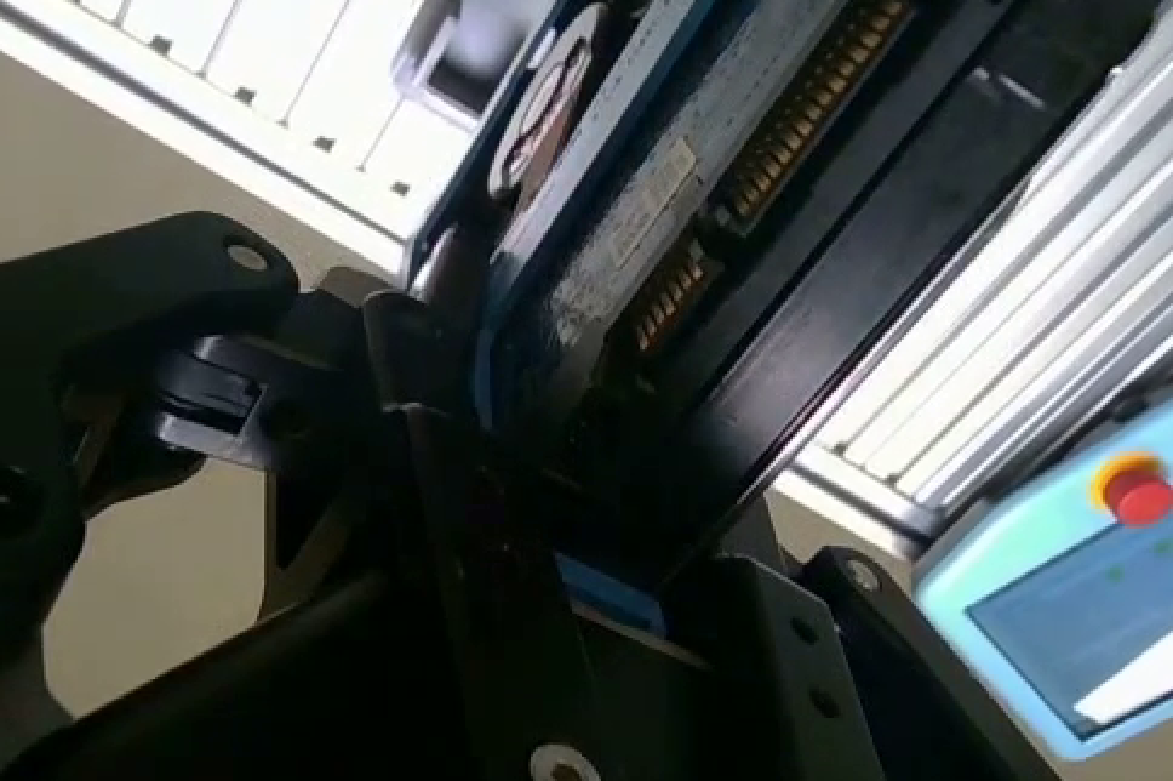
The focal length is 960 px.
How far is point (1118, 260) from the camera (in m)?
0.465
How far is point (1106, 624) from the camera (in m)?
0.543
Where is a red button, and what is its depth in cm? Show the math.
Pixel: (1137, 496)
Opposite edges: (1122, 473), (1157, 519)
Span in pixels = √((1157 − 1122)² + (519 − 473)²) = 58 px
Actual span ≈ 2.9 cm
Distance from the camera = focal length × actual span ÷ span in pixels = 960 × 2.9 ÷ 58 = 48.0 cm
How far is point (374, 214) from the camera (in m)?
0.455
